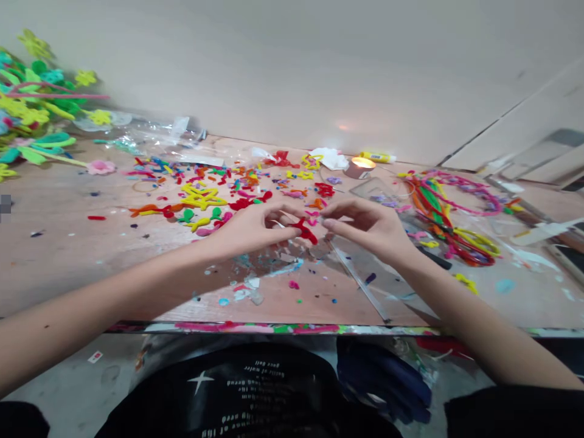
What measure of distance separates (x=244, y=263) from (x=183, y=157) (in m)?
0.344

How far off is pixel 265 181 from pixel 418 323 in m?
0.392

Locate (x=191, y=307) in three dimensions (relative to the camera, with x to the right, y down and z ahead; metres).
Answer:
(-0.113, 0.131, 0.203)

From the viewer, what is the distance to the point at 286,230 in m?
0.210

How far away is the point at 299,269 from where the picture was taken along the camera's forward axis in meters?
0.276

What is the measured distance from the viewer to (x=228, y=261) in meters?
0.254

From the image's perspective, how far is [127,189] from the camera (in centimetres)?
30.8

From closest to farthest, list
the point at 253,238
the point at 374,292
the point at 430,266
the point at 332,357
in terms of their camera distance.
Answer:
the point at 253,238 < the point at 430,266 < the point at 374,292 < the point at 332,357

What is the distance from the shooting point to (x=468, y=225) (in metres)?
0.462

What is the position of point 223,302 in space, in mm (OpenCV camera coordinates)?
(-81, 129, 216)

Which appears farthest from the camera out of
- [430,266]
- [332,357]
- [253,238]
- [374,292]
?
[332,357]

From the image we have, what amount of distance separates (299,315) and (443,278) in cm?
16.1

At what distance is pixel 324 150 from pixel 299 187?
209mm

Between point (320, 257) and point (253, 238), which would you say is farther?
point (320, 257)

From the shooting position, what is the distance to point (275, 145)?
0.597m

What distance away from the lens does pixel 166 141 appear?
0.415 m

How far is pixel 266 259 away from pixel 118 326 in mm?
185

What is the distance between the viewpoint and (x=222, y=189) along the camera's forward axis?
0.367 metres

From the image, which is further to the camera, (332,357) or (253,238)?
(332,357)

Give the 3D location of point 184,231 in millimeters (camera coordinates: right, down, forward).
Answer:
(-162, 25, 274)

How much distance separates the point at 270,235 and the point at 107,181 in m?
0.344

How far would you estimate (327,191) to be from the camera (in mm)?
437
